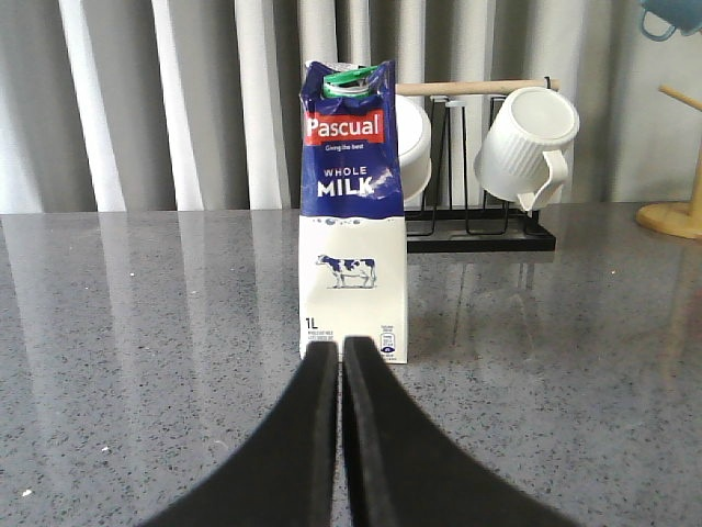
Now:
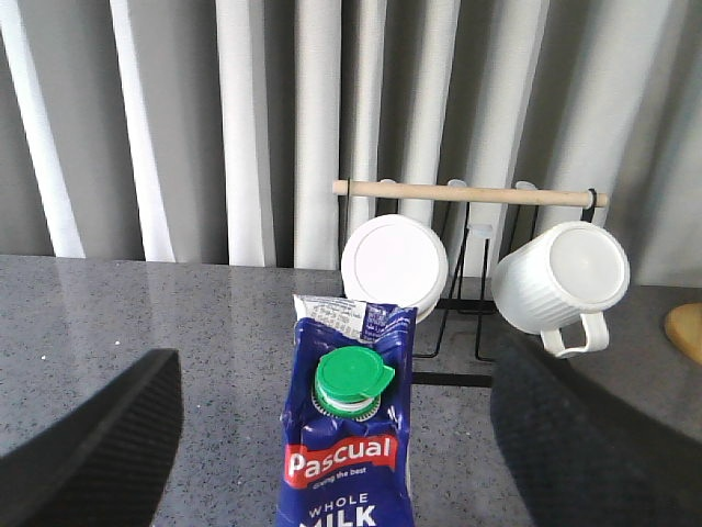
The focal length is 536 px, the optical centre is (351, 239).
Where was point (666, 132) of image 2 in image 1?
[615, 63]
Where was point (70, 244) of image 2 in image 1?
[113, 199]
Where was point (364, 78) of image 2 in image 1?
[356, 25]
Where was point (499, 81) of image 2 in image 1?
[467, 22]
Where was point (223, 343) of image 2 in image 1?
[249, 242]
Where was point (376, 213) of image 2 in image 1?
hidden
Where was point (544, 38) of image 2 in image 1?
out of view
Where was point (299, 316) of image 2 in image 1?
[310, 65]
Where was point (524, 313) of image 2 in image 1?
[501, 174]
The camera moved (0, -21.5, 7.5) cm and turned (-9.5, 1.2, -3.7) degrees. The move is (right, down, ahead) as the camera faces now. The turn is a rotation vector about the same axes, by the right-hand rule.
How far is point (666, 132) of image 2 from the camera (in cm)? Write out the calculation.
In image 1: (615, 63)
Lens distortion: small
Without the rotation = (615, 63) rotated by (9.5, -1.2, 3.7) degrees = (633, -21)
Disparity in y = -21 − 132 = -153 px
Pixels from centre = -21 − 239 = -260 px
Depth = (focal length × move down − pixels from centre × move ahead) / disparity = (536 × (-21.5) − (-260) × 7.5) / (-153) = (-11524 − (-1950)) / (-153) = -9574 / (-153) = 62.6 cm
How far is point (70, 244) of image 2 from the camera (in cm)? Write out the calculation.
In image 1: (113, 199)
Lens distortion: small
Without the rotation = (113, 199) rotated by (9.5, -1.2, 3.7) degrees = (98, 90)
Disparity in y = 90 − 244 = -154 px
Pixels from centre = 90 − 239 = -149 px
Depth = (focal length × move down − pixels from centre × move ahead) / disparity = (536 × (-21.5) − (-149) × 7.5) / (-154) = (-11524 − (-1117.5)) / (-154) = -10406.5 / (-154) = 67.6 cm
